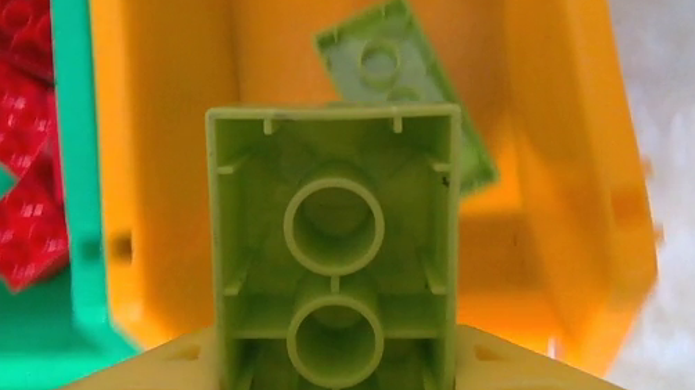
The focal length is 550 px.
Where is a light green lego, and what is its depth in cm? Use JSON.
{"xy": [337, 197], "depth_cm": 7.5}
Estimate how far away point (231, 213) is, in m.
0.07
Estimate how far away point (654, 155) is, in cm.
18.3
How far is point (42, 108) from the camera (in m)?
0.20
